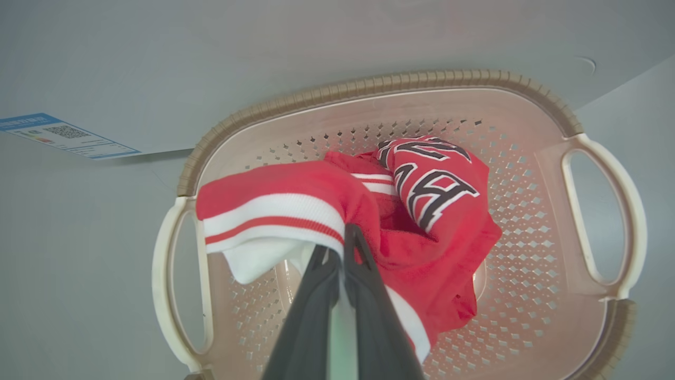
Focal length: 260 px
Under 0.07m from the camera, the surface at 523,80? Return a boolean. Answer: False
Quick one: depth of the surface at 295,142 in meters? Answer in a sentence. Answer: In camera coordinates, the surface at 295,142 has a depth of 0.175m.
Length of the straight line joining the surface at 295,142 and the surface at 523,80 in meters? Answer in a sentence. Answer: The Euclidean distance from the surface at 295,142 to the surface at 523,80 measures 0.147m.
